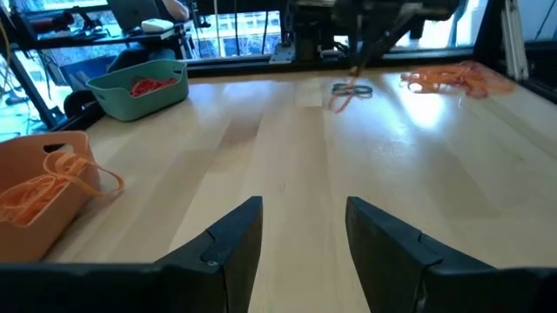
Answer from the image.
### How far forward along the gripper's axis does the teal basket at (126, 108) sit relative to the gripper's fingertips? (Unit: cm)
33.5

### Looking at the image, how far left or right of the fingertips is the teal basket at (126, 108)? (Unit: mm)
left 249

